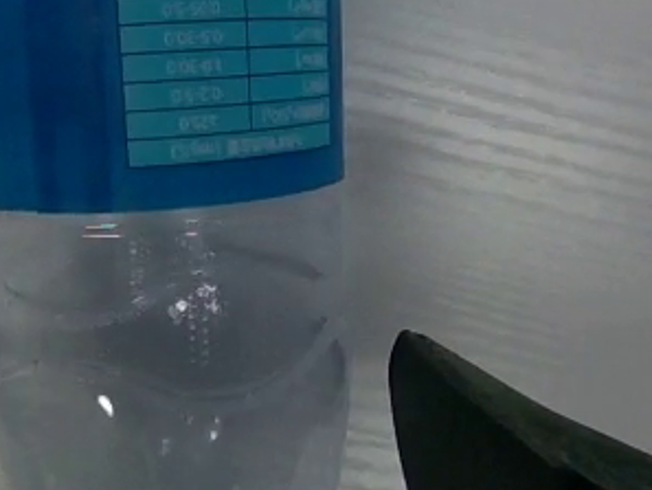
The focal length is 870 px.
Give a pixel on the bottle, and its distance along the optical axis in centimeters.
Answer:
(137, 150), 11.0 centimeters

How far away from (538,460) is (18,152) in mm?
75

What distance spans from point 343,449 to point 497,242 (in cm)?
5.3

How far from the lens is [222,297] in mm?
131

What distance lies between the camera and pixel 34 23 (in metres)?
0.108

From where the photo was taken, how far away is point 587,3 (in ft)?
0.563

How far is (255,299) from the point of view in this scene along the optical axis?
0.443 ft

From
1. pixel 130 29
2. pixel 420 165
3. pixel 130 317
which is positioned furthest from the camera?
pixel 420 165

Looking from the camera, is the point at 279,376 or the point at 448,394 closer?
the point at 448,394

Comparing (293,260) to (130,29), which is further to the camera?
(293,260)

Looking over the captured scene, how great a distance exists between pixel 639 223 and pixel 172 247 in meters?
0.102

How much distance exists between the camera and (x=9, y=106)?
0.112 m

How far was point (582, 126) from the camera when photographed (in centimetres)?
17.6

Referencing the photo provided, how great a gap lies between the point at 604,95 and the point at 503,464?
9.7 centimetres

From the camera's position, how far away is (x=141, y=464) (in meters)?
0.142

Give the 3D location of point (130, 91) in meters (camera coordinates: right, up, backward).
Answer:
(-0.025, 0.020, -0.109)

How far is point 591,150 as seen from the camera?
0.177 metres

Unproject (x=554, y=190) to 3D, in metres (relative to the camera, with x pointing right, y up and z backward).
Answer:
(0.044, 0.011, -0.178)
